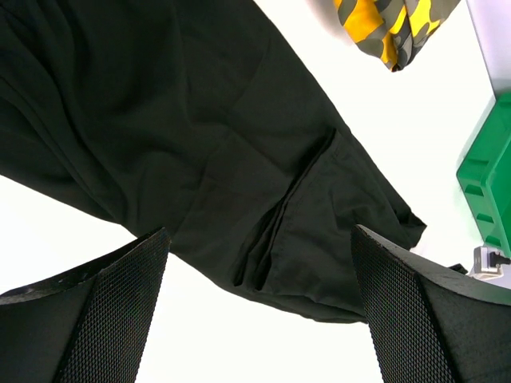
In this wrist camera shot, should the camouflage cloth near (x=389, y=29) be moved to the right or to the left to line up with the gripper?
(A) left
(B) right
(A)
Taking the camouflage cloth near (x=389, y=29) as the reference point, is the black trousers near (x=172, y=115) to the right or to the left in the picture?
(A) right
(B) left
(B)
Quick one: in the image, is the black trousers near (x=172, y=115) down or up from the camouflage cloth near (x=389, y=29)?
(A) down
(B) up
(A)
